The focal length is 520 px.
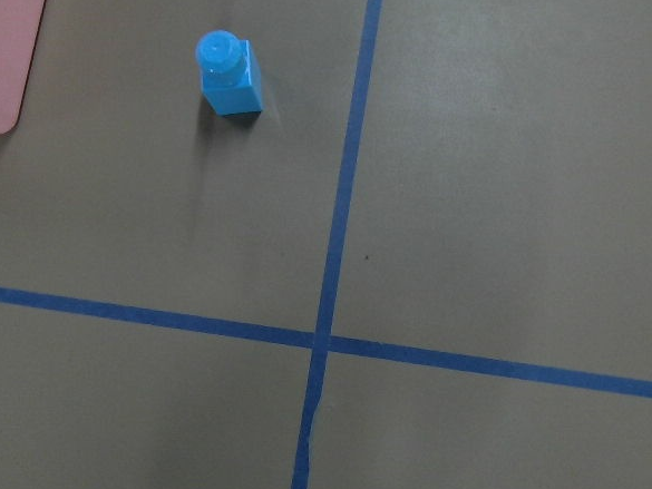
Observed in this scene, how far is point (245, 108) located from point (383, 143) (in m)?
0.095

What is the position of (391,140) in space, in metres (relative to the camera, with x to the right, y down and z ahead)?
(0.044, -0.069, 0.343)

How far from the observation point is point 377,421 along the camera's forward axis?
317mm

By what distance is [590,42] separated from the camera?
34.5 cm

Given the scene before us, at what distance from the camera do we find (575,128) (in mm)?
337

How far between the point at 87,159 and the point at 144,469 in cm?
20.6

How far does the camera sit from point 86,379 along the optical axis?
1.085ft

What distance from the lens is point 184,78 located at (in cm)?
35.7

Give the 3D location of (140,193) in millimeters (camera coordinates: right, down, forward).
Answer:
(-124, -34, 347)

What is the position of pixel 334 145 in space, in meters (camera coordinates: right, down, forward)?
(0.006, -0.066, 0.344)

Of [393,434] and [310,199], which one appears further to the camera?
[310,199]

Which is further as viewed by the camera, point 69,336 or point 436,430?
point 69,336

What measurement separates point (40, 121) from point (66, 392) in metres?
0.184

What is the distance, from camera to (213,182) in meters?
0.345

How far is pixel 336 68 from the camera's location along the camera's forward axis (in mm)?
352

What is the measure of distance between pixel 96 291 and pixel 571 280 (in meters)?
0.305

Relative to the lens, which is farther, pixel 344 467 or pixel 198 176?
pixel 198 176

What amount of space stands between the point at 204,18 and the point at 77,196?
0.152 m

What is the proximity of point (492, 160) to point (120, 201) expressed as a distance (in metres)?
0.248

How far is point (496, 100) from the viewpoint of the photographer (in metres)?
0.343

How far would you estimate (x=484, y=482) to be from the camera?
0.308 meters
